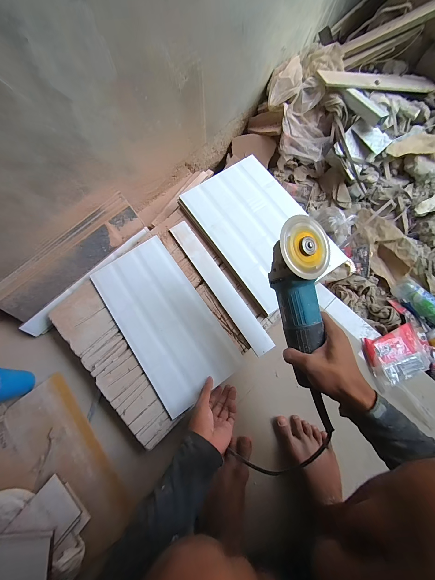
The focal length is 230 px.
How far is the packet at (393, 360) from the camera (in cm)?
59.9
